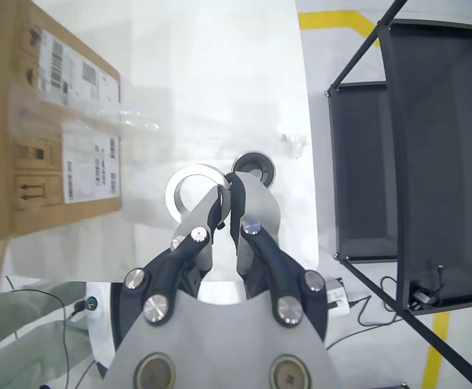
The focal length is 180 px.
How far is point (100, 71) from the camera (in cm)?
23.8
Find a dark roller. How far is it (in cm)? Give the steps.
Position in the image: (268, 170)
Edges: (238, 158), (275, 175)
Span in the image = sqrt((275 - 238)**2 + (175 - 158)**2) = 41 px
Physical span ~ 4.7 cm
Depth = focal length * physical span / span in the image = 180 * 4.7 / 41 = 20.6 cm
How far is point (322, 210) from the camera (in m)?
0.854
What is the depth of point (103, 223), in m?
0.306
